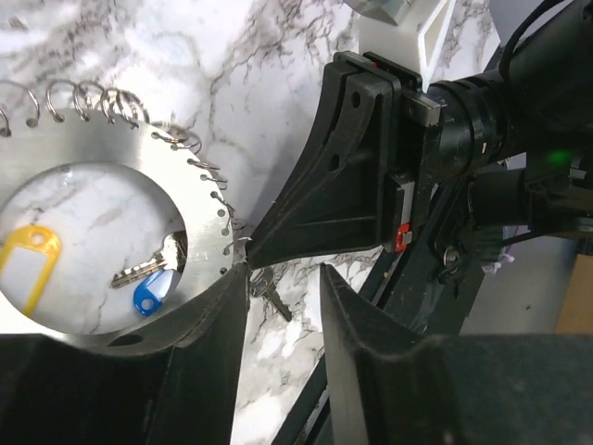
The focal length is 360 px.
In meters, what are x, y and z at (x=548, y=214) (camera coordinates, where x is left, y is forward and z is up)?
(-0.237, 0.340, 0.012)

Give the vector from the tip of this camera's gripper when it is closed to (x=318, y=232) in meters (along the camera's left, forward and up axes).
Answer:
(-0.018, 0.071, 0.016)

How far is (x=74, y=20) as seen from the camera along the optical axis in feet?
0.619

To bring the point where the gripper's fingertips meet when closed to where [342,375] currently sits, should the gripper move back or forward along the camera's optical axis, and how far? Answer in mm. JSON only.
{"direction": "back", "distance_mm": 70}

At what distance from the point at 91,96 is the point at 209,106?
0.069 metres

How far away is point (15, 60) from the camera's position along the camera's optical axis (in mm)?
173

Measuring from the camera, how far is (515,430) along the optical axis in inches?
1.14

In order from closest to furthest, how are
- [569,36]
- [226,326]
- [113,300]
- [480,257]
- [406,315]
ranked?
[226,326] → [569,36] → [113,300] → [406,315] → [480,257]

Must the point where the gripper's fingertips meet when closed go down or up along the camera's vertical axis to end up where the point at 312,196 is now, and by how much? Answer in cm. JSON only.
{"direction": "up", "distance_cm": 3.5}

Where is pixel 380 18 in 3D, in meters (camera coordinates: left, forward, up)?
(-0.038, 0.170, 0.099)

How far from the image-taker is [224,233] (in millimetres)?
226

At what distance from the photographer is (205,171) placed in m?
0.224

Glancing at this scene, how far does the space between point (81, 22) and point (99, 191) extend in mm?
90

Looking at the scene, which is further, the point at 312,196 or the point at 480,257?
the point at 480,257

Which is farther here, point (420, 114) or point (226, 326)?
point (420, 114)

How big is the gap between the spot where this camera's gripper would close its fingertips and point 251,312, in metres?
0.109

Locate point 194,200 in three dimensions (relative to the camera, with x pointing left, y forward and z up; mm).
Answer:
(63, 218, 16)

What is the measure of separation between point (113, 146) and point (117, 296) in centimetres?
8.2

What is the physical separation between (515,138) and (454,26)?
29.5cm

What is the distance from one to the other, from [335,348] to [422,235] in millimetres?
309

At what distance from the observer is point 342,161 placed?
18.4 cm

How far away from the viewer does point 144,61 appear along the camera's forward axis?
8.26 inches

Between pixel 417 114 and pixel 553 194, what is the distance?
0.146 meters

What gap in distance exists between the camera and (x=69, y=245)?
184mm

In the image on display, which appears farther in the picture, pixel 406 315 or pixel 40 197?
pixel 406 315

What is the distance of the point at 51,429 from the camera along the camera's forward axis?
3.8 centimetres

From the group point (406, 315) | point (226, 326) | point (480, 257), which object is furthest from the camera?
point (480, 257)
